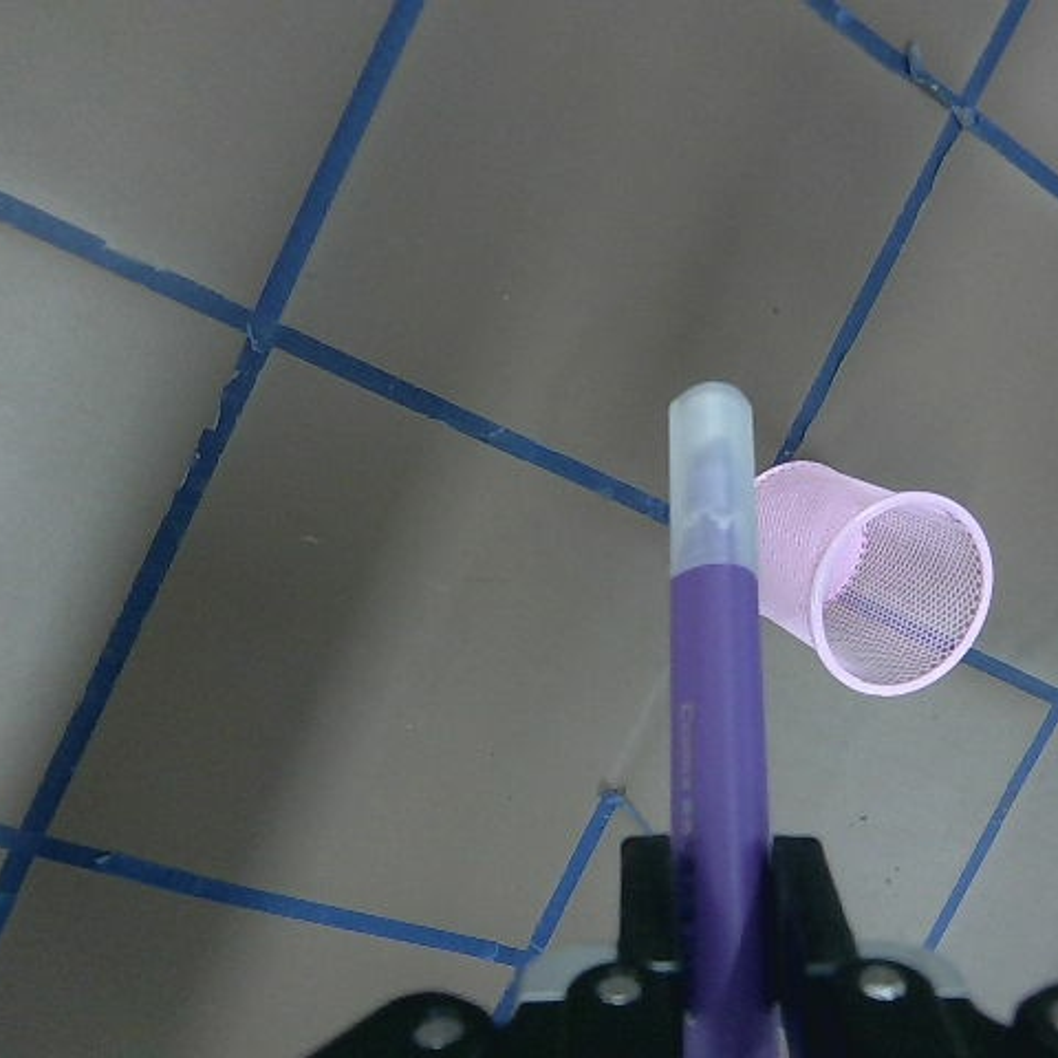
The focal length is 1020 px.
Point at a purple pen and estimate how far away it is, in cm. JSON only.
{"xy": [715, 649], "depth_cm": 16.5}
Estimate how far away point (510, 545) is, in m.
0.473
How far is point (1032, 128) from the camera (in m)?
0.515
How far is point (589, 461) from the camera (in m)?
0.476
